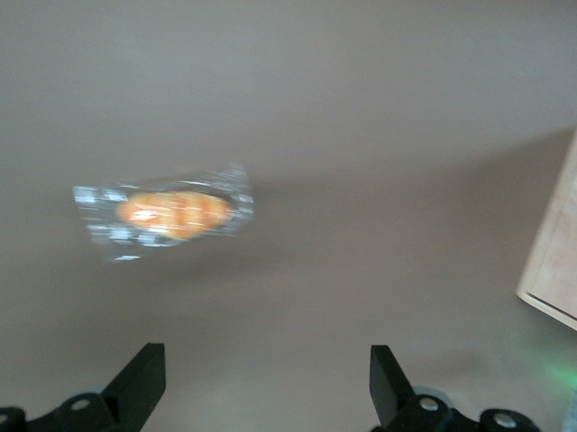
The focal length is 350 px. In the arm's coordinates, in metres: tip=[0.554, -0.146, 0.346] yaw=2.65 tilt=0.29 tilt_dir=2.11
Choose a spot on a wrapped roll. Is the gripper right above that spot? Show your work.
Wrapped roll: pixel (167, 212)
Where the gripper would land: (217, 183)
Error right in the picture: about -0.069 m
Error up in the picture: about -0.032 m
Picture right, in the arm's axes = (cos(yaw), sin(yaw)) = (cos(2.65), sin(2.65)) = (-0.882, 0.472)
Picture up, in the arm's axes = (-sin(yaw), cos(yaw)) = (-0.472, -0.882)
Move = error right * picture right + error up * picture up = -0.069 * (-0.882, 0.472) + (-0.032) * (-0.472, -0.882) = (0.076, -0.004) m
Target = tip + move = (0.554, -0.146) + (0.076, -0.004) = (0.630, -0.150) m
Distance to move = sqrt(0.076^2 + (-0.004)^2) = 0.076 m
Lined up (within 0.02 m)? 0.076 >= 0.02, so no
